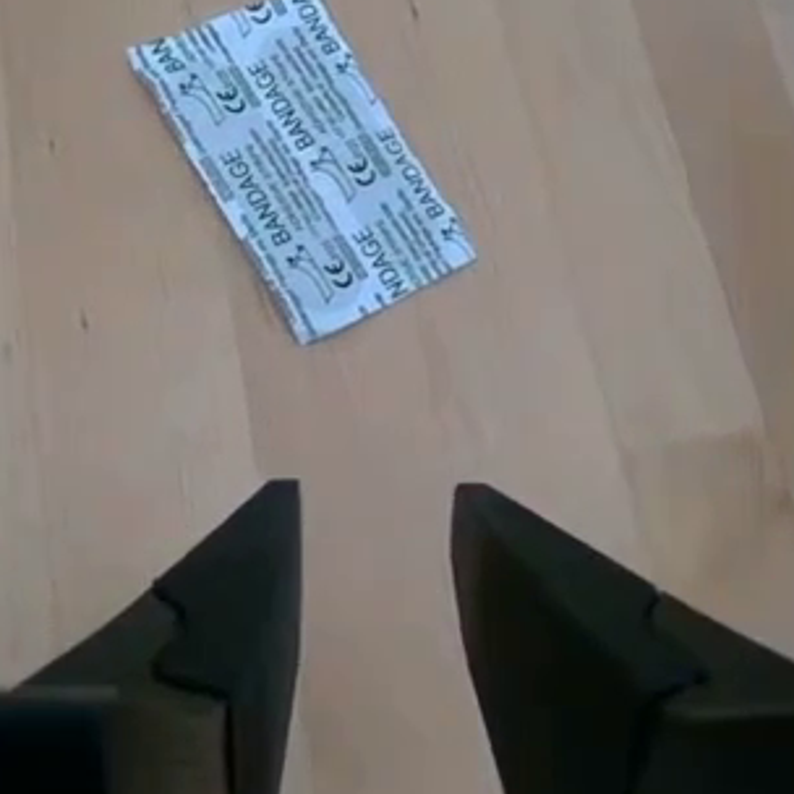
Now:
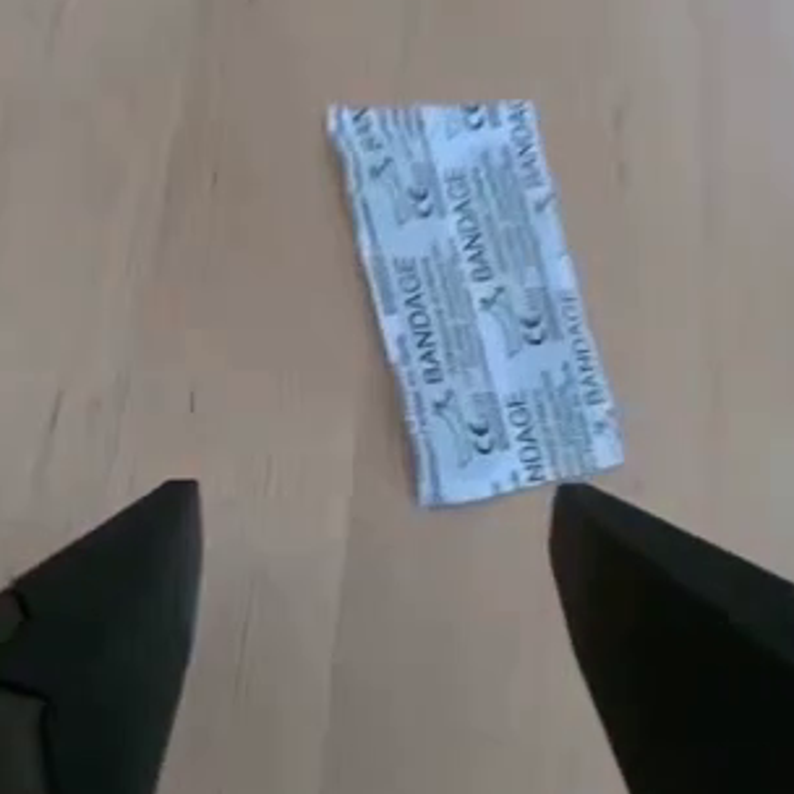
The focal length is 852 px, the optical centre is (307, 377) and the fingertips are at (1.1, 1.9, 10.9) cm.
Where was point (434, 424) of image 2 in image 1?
[292, 276]
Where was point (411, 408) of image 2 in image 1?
[268, 269]
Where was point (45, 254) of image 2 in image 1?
out of view
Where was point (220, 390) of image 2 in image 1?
[105, 306]
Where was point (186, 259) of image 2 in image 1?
[44, 212]
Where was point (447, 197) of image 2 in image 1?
[257, 88]
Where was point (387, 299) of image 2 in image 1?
[223, 188]
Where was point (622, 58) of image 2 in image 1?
out of view
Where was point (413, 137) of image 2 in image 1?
[212, 48]
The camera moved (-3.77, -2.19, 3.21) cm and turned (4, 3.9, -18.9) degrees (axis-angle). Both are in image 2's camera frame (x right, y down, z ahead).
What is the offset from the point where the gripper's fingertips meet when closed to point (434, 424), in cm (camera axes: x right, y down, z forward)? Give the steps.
Match in image 1: (292, 276)
Lens distortion: small
Without the rotation = (292, 276) rotated by (-4, -3.9, 18.9) degrees = (259, 326)
Disparity in x = 259 - 434 = -175 px
Pixels from centre = 259 - 307 = -48 px
Depth = (focal length * move right - pixels from centre * move ahead) / disparity = (852 * (-3.77) - (-48) * 3.21) / (-175) = (-3212.04 - (-154.08)) / (-175) = -3057.96 / (-175) = 17.5 cm
Right of the camera = (x - centre x) * depth / focal length = (434 - 307) * 17.5 / 852 = 2.6 cm
Down from the camera = (y - centre y) * depth / focal length = (424 - 377) * 17.5 / 852 = 1.0 cm
From the fingertips = (right, down, depth) - fingertips = (2.6, 1.0, 17.5) - (1.1, 1.9, 10.9) = (1.5, -0.9, 6.6) cm
Between the fingers? no
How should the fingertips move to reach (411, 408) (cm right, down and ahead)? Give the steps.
Match in image 1: (268, 269)
Lens distortion: small
Without the rotation = (268, 269) rotated by (-4, -3.9, 18.9) degrees = (238, 311)
Disparity in x = 238 - 411 = -173 px
Pixels from centre = 238 - 307 = -69 px
Depth = (focal length * move right - pixels from centre * move ahead) / disparity = (852 * (-3.77) - (-69) * 3.21) / (-173) = (-3212.04 - (-221.49)) / (-173) = -2990.55 / (-173) = 17.3 cm
Right of the camera = (x - centre x) * depth / focal length = (411 - 307) * 17.3 / 852 = 2.1 cm
Down from the camera = (y - centre y) * depth / focal length = (408 - 377) * 17.3 / 852 = 0.6 cm
From the fingertips = (right, down, depth) - fingertips = (2.1, 0.6, 17.3) - (1.1, 1.9, 10.9) = (1.0, -1.3, 6.4) cm
Between the fingers? no
